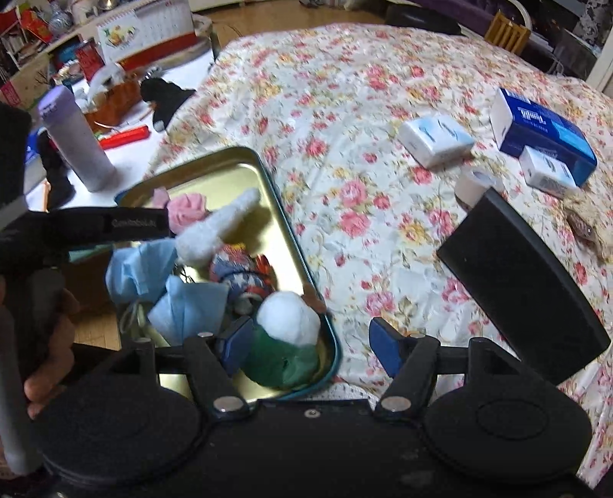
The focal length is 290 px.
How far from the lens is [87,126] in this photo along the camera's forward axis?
0.282 m

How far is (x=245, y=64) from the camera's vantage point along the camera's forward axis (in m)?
0.406

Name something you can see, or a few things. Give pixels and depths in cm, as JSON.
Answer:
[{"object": "tape roll", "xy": [473, 184], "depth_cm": 21.4}, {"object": "patterned soft toy", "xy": [240, 270], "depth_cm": 23.5}, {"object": "black lid", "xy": [525, 283], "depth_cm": 16.1}, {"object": "green-and-white soft toy", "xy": [285, 340], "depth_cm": 20.6}, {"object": "blue box", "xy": [543, 134], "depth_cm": 23.2}]

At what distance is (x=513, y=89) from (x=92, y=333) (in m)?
1.030

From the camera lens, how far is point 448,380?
17.5 centimetres

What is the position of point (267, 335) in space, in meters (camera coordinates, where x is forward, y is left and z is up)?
(0.208, 0.035, -0.062)

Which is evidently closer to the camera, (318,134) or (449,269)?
(449,269)

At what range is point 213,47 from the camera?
61.4 cm

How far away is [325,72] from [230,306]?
1.110ft

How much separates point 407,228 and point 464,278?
65mm

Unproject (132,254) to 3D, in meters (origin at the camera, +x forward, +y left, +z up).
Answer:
(0.234, 0.174, -0.001)

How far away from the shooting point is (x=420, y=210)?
237mm

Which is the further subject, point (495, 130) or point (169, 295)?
point (495, 130)

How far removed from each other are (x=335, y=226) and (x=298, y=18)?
201.1cm

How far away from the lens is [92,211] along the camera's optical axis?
10.7 centimetres

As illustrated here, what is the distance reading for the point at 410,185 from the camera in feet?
0.818

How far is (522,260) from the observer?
161 millimetres

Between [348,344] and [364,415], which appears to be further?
[348,344]
